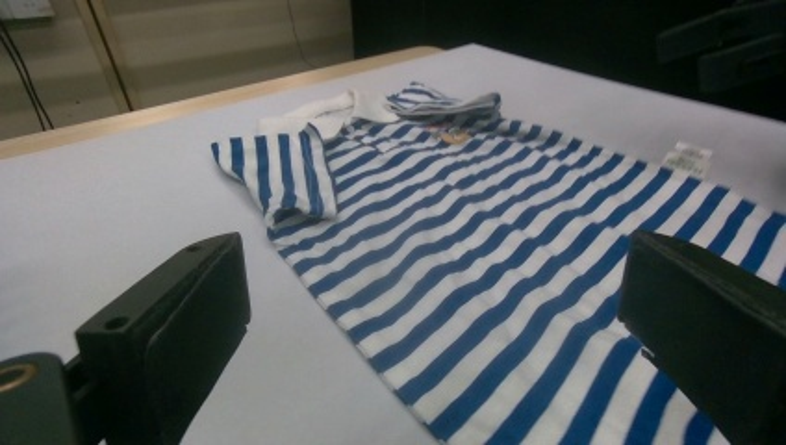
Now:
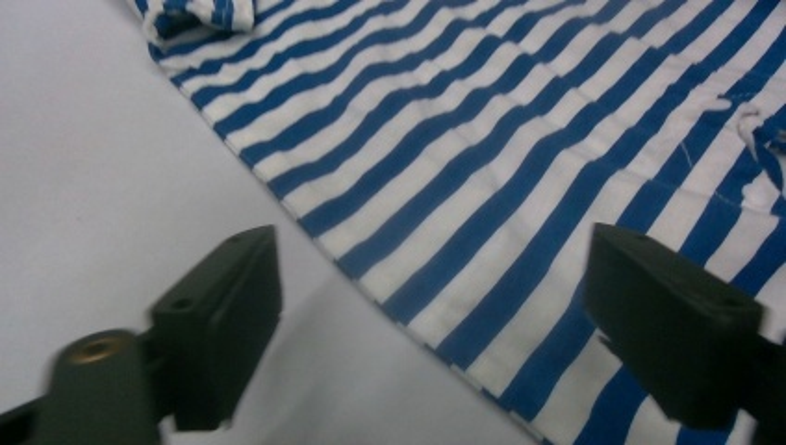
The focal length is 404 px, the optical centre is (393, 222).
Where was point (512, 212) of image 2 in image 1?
[521, 360]
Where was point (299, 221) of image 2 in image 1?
[369, 360]
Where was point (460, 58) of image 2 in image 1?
[481, 240]
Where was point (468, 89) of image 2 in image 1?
[487, 265]
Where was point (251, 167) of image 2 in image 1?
[335, 319]
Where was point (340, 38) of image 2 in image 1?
[395, 224]
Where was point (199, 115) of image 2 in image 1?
[298, 280]
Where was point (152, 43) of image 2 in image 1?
[270, 228]
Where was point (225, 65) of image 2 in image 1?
[316, 243]
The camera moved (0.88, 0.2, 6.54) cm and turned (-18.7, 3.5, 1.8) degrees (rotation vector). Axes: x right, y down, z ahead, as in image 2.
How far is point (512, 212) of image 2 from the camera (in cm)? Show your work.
Same point in image 1: (521, 360)
Lens distortion: small
Without the rotation = (521, 360) rotated by (18.7, -3.5, -1.8) degrees = (490, 219)
Shift in x = 490 - 512 = -22 px
Pixels from centre = 490 - 393 = 97 px
Depth = (focal length · move right - pixels from centre · move ahead) / shift = (404 · 0.88 - 97 · 6.54) / (-22) = (355.52 - 634.38) / (-22) = -278.86 / (-22) = 12.7 cm
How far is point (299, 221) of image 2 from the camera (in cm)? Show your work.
Same point in image 1: (369, 360)
Lens distortion: small
Without the rotation = (369, 360) rotated by (18.7, -3.5, -1.8) degrees = (348, 224)
Shift in x = 348 - 299 = 49 px
Pixels from centre = 348 - 393 = -45 px
Depth = (focal length · move right - pixels from centre · move ahead) / shift = (404 · 0.88 - (-45) · 6.54) / 49 = (355.52 - (-294.3)) / 49 = 649.82 / 49 = 13.3 cm
